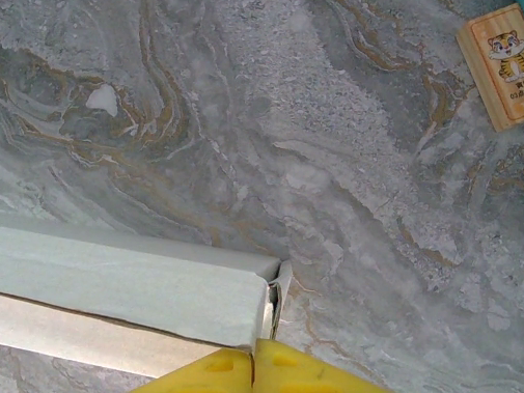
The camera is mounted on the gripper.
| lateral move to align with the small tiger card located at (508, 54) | Right: 5.3 in |
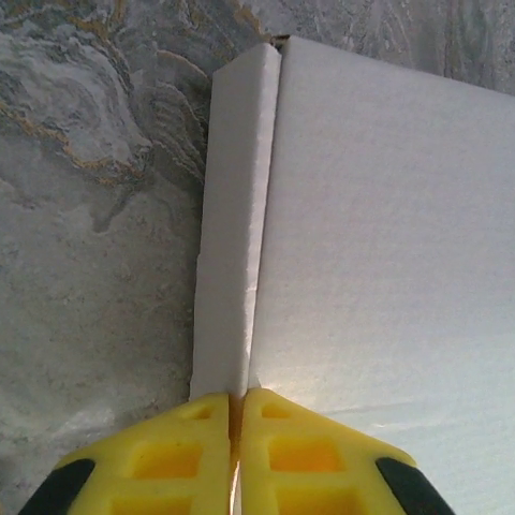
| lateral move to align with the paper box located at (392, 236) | Right: 1.6 in |
